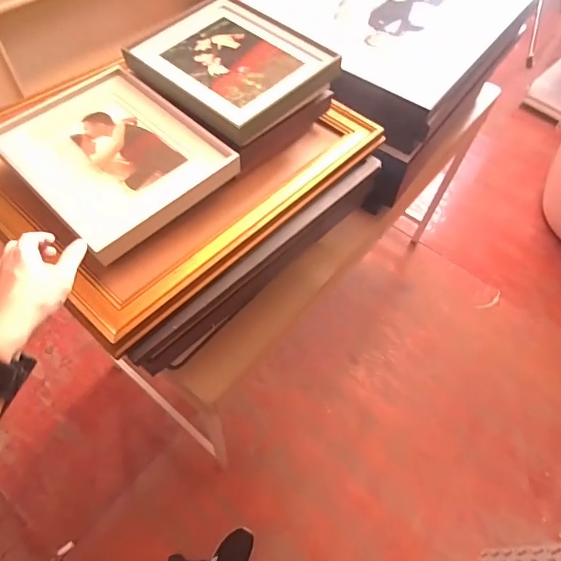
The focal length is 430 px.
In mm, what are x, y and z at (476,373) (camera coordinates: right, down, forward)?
(720, 346, 1618)

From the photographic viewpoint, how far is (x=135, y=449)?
4.859 feet

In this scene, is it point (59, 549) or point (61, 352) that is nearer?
point (59, 549)

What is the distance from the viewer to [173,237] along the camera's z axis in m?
0.651

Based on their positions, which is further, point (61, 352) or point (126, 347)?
point (61, 352)

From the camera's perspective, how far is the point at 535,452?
4.730 feet

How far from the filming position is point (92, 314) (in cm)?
51.4

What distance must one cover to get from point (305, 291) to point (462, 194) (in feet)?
5.378

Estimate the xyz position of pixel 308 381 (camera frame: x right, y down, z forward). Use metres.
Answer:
(0.102, 0.381, 1.613)

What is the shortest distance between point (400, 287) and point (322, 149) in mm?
1192

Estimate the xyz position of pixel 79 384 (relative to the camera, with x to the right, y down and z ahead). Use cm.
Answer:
(-76.9, 39.7, 161.3)

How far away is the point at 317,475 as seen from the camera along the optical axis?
4.694 feet

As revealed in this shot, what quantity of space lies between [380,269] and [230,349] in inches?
46.56

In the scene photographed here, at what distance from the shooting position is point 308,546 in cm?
130.2

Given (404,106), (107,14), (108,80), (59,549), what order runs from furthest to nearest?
(107,14) > (59,549) > (404,106) > (108,80)

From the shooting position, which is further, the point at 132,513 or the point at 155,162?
the point at 132,513

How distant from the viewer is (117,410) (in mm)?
1518

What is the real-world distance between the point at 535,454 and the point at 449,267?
0.797 m

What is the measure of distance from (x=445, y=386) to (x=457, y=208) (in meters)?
1.014

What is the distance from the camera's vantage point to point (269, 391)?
1584 millimetres

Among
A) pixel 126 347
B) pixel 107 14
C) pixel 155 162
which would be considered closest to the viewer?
pixel 126 347

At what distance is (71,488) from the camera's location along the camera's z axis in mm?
1386

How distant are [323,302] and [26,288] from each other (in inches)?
54.39
